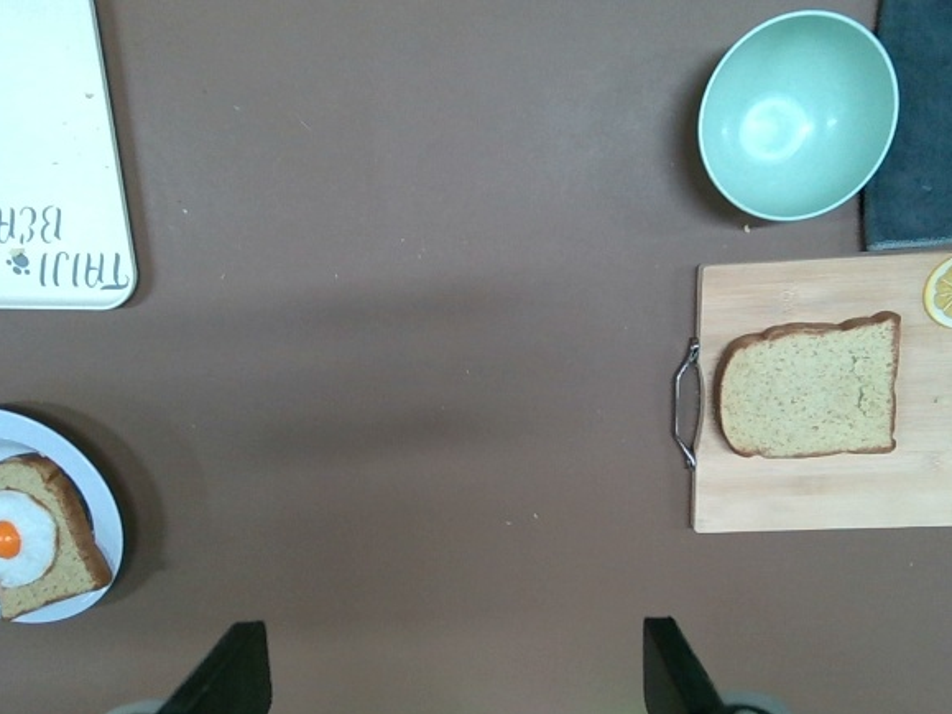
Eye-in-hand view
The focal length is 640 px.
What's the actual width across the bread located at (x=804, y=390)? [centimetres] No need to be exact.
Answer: Maybe 14 cm.
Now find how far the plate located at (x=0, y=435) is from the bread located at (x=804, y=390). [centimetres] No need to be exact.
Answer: My estimate is 69 cm.
